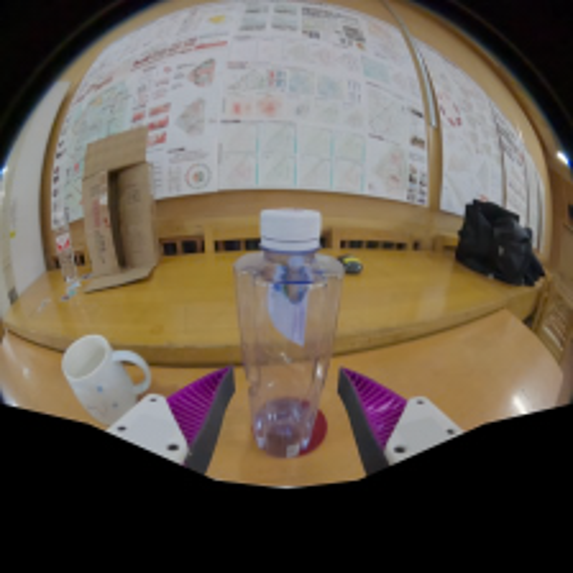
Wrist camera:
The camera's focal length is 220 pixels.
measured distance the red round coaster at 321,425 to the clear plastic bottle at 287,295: 21 centimetres.
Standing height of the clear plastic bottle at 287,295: 23 centimetres.
